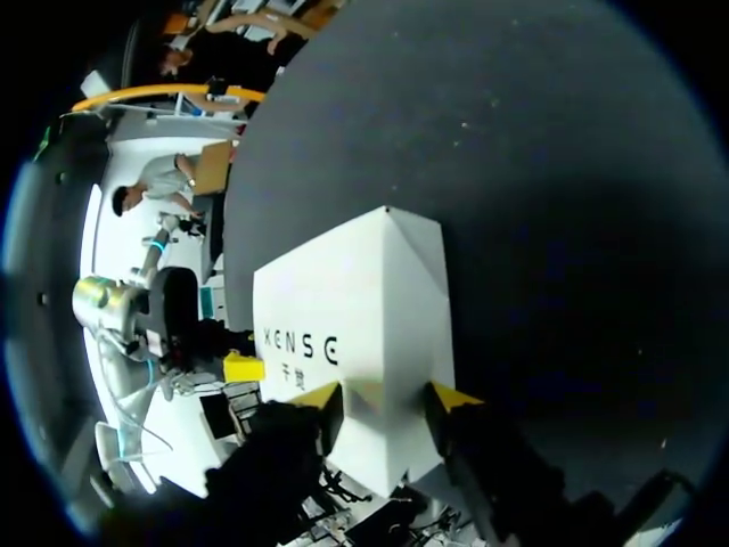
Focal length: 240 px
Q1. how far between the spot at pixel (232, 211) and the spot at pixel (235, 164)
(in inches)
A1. 7.5 in

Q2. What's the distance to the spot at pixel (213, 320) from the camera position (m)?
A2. 0.242 m

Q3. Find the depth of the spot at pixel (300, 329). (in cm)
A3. 14.0 cm

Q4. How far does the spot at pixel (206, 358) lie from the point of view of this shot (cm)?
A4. 17.9 cm

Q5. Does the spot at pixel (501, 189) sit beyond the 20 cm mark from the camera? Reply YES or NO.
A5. NO

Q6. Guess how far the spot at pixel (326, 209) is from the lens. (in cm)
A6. 19.9 cm

